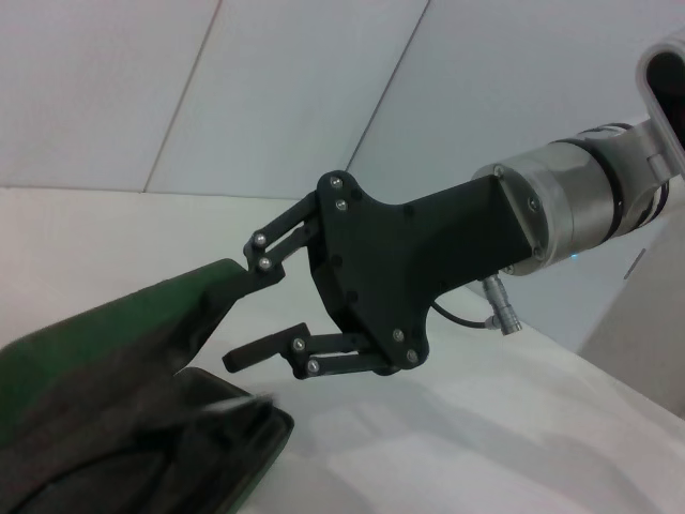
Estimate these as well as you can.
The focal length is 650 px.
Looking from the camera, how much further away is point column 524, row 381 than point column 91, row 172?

109 mm

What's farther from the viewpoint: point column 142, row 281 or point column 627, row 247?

point column 627, row 247

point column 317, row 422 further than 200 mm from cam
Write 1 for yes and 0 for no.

1

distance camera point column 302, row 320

503 mm

